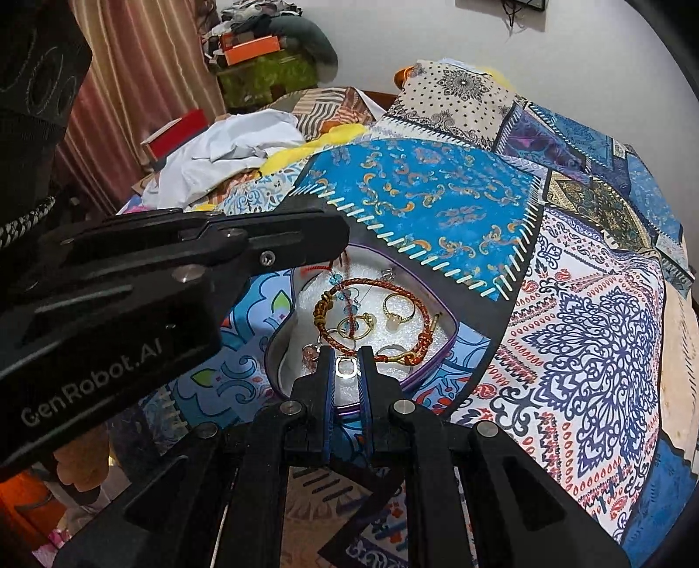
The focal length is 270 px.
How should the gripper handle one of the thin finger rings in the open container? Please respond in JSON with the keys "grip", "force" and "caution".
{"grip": "pinch the band between the fingertips", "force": "light", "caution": "avoid bending the band or snagging nearby jewellery"}
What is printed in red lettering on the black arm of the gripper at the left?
The lettering is white rather than red, and it reads "GenRobot.AI".
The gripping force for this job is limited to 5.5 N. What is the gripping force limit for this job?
The limit is 5.5 N.
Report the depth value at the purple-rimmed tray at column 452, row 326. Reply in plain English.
In camera coordinates, the purple-rimmed tray at column 452, row 326 has a depth of 13.0 centimetres.
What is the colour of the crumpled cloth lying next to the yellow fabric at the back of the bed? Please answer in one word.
White
